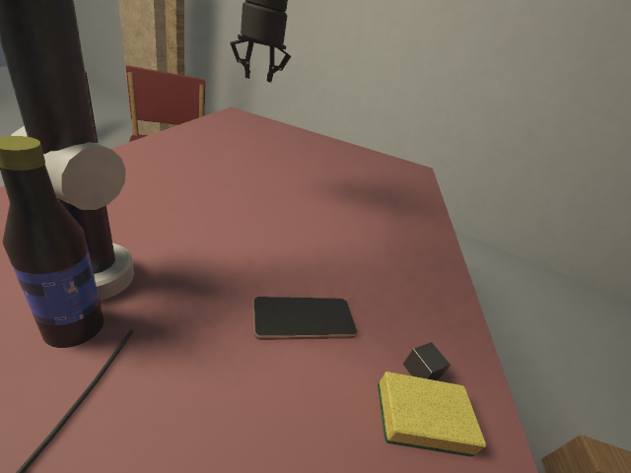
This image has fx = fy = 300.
Q: Depth of the bottle @ (47,248) from the viewer?
A) 278 mm
B) 573 mm
C) 1181 mm
D) 135 mm
A: A
Q: I need to know: is the sponge @ (428,415) nearer the camera than the phone @ (302,318) is?
A) Yes
B) No
A: A
Q: What's the camera depth reading for the cube @ (426,363)?
A) 404 mm
B) 695 mm
A: A
Q: Tell me which of the point at (315,180) and the point at (109,242) sits nearer to the lens.
A) the point at (109,242)
B) the point at (315,180)
A: A
